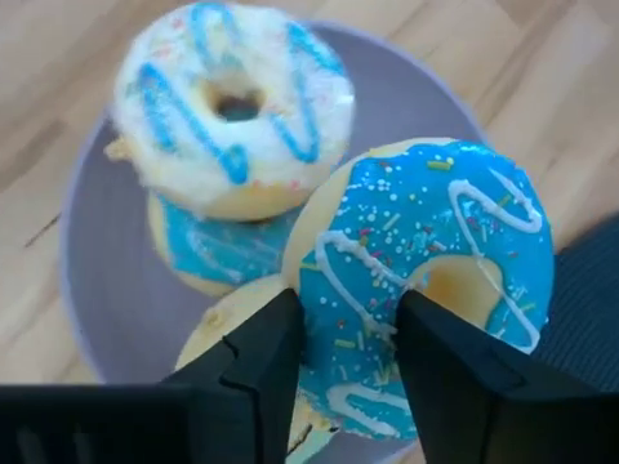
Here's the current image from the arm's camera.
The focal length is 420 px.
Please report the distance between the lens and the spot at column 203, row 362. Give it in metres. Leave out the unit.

0.066

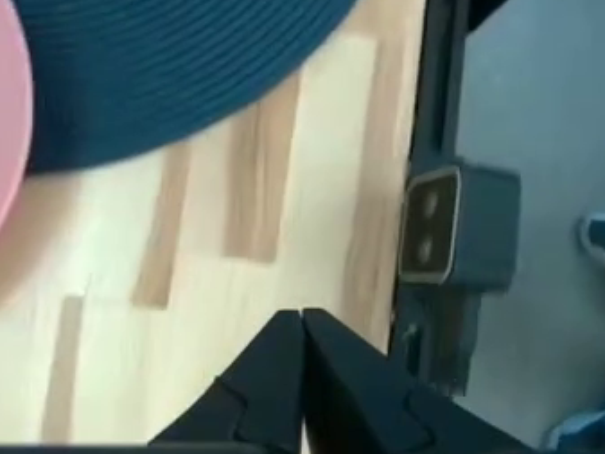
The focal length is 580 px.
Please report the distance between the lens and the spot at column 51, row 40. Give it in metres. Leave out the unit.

0.245

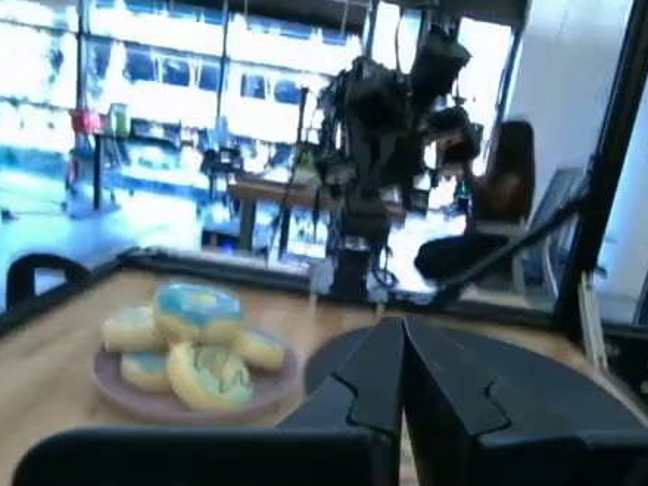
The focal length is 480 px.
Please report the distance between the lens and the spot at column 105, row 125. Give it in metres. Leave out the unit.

4.186

